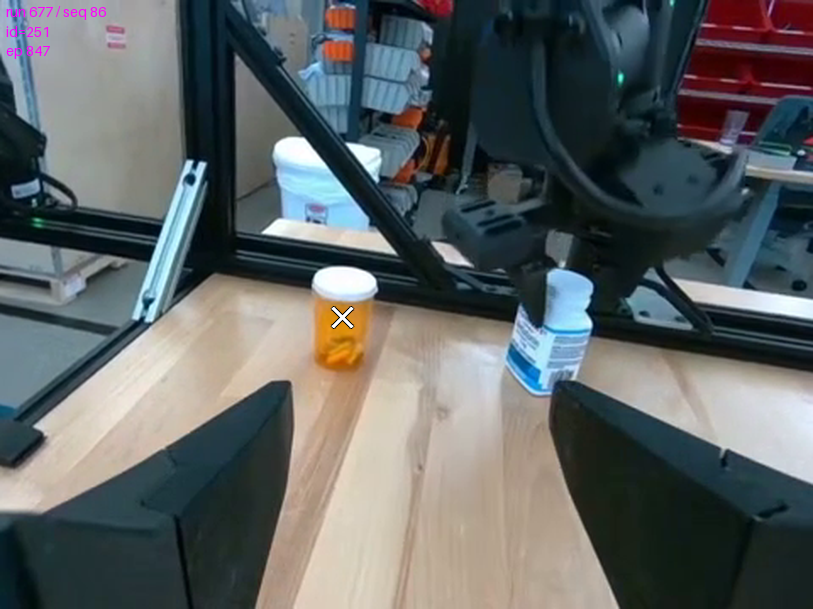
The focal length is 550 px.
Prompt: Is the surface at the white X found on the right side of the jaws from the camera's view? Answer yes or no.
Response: no

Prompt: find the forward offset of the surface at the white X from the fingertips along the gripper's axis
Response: 26.2 centimeters

